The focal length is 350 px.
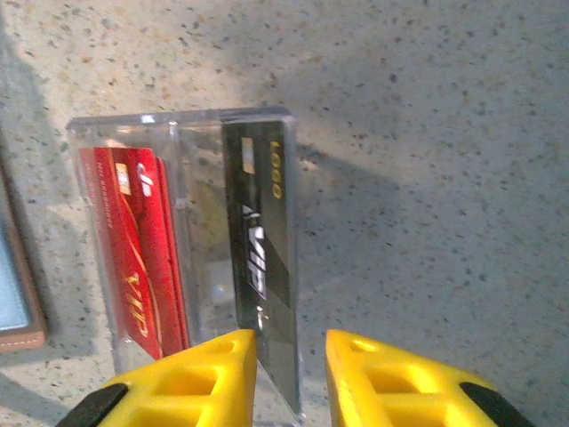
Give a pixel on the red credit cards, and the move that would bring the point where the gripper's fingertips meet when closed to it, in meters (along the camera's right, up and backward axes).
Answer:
(134, 258), offset (-0.059, 0.019, -0.039)

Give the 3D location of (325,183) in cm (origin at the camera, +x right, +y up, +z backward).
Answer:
(1.8, 1.5, -15.9)

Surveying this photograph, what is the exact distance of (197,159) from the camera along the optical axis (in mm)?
152

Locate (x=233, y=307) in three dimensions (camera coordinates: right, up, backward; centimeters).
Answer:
(-2.6, -4.4, -17.1)

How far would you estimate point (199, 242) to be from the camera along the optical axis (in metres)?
0.162

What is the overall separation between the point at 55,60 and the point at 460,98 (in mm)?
171

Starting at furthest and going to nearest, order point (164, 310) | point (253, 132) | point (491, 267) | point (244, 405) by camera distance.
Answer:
1. point (491, 267)
2. point (164, 310)
3. point (253, 132)
4. point (244, 405)

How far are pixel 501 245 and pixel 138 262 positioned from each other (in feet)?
0.557

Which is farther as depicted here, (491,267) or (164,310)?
(491,267)

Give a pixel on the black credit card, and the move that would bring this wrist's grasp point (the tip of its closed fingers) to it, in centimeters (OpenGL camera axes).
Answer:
(262,258), offset (-0.9, 2.1, -1.9)

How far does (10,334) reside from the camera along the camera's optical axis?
0.158m

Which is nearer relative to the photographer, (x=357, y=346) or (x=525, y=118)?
(x=357, y=346)

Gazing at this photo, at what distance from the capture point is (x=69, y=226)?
0.155m

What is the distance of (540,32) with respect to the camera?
14.9 cm

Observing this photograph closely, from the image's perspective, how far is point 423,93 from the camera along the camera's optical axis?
15.2 centimetres

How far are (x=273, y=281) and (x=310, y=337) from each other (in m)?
0.084

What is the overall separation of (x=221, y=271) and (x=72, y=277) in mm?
70

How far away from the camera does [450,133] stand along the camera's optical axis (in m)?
0.157

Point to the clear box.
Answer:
[223, 115]

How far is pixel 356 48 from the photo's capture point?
0.145 meters
